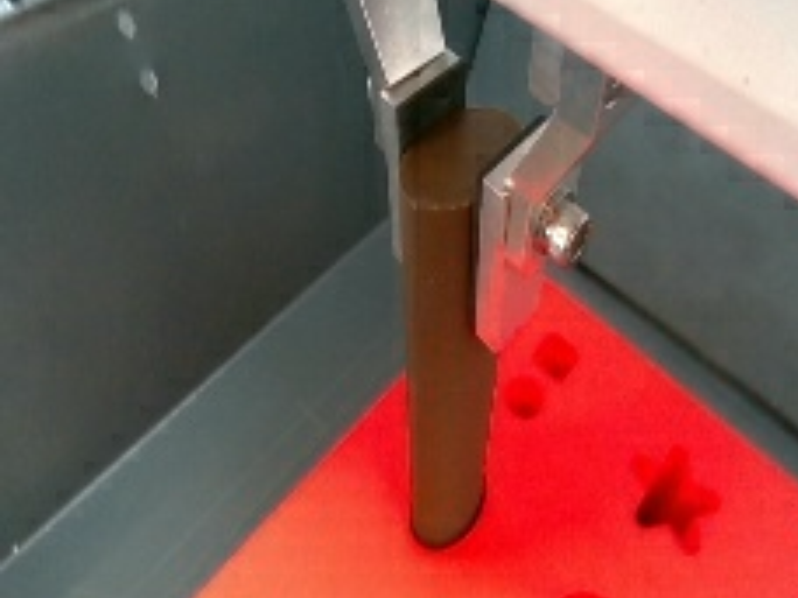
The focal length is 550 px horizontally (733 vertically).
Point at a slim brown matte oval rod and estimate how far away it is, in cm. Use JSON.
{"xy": [449, 368], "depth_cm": 14.7}
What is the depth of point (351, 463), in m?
0.230
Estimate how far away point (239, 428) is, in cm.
29.4
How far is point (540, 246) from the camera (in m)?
0.113
